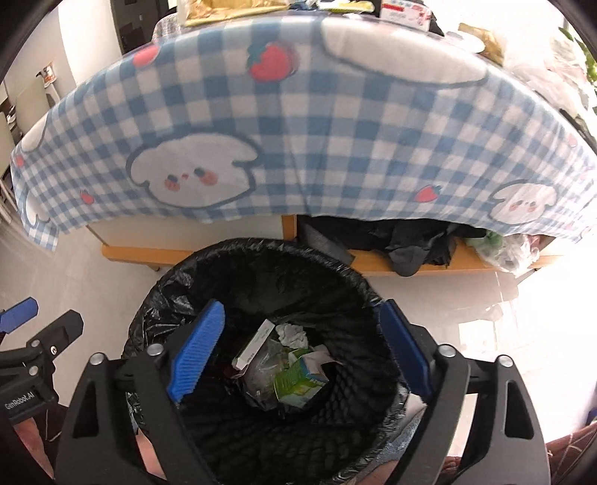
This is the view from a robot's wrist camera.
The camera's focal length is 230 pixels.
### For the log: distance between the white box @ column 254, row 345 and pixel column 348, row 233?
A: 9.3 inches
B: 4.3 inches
A

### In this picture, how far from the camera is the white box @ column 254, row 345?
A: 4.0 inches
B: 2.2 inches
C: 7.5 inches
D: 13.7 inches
D

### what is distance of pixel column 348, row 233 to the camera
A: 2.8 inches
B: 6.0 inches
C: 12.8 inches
C

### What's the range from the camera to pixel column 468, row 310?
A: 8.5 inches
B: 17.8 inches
B

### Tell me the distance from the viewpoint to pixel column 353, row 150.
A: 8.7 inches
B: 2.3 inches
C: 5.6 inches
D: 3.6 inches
C

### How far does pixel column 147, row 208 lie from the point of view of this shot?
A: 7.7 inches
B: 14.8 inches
A

